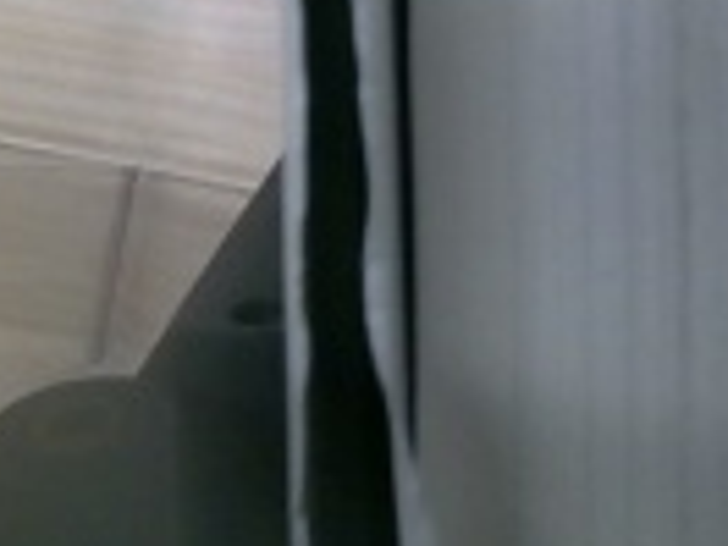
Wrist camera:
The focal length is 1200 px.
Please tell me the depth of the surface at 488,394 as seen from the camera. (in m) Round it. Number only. 0.07
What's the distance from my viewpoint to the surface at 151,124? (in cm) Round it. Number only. 29
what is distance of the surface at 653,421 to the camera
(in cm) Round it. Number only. 6
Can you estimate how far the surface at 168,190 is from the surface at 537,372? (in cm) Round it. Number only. 23
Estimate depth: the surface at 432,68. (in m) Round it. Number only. 0.06
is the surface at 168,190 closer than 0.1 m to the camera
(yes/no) No
